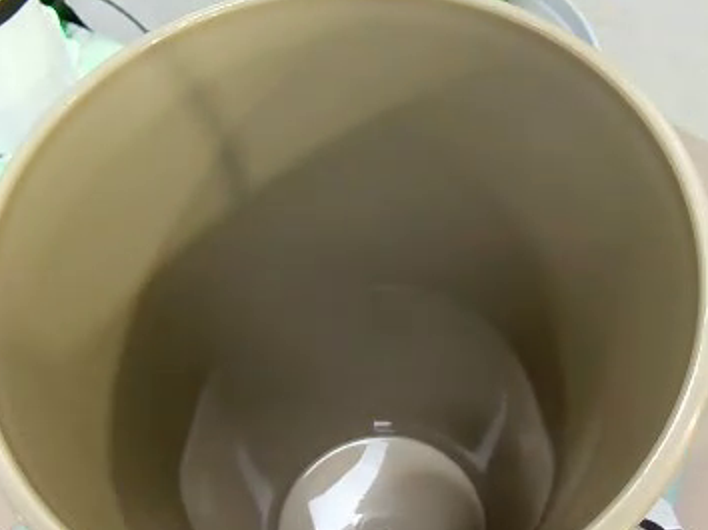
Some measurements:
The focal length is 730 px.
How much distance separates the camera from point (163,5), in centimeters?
Approximately 178.1 cm.

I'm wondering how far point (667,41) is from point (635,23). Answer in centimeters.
10.4 cm or so.

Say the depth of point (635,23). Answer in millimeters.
Point (635,23) sits about 1846 mm away.

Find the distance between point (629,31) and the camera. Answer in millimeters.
Depth: 1830 mm.

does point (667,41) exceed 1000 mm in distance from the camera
yes

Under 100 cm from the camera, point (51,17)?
yes

